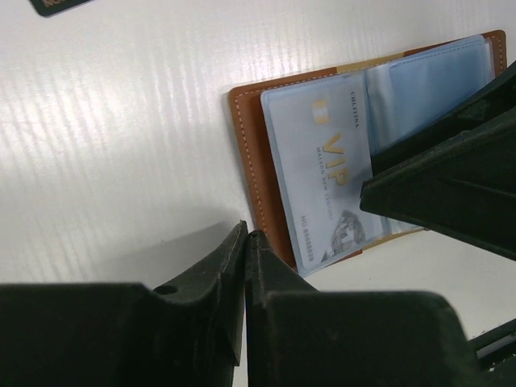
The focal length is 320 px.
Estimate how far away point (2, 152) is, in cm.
12.6
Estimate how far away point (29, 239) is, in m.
0.134
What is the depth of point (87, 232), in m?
0.140
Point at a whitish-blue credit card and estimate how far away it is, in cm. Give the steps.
Location: (316, 118)
Edges: (311, 81), (347, 255)
Size in the image = √((347 - 311)² + (255 - 81)²) = 178 px
Actual size ≈ 9.3 cm
Depth = focal length × actual size / size in the image = 320 × 9.3 / 178 = 16.7 cm
